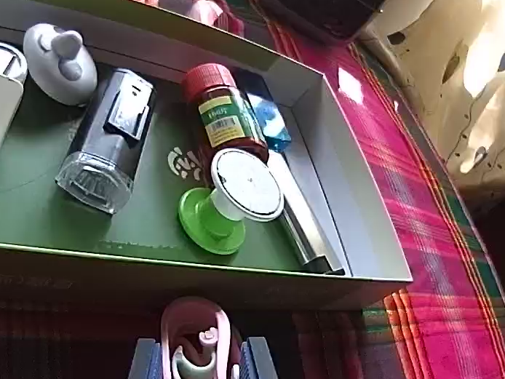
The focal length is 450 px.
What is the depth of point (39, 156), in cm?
17.0
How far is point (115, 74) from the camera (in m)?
0.19
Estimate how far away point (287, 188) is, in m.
0.23
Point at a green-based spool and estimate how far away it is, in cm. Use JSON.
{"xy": [228, 197], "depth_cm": 16.6}
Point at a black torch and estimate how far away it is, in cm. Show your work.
Position in the image: (108, 142)
Edge pixels: (80, 125), (139, 151)
Apparent size = sqrt((139 - 80)^2 + (151 - 125)^2) = 64 px
Physical size ≈ 2.5 cm
Depth = focal length * physical size / apparent size = 450 * 2.5 / 64 = 17.6 cm
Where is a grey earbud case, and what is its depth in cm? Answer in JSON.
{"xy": [60, 62], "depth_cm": 17.5}
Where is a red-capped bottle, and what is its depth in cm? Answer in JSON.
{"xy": [224, 110], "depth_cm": 20.0}
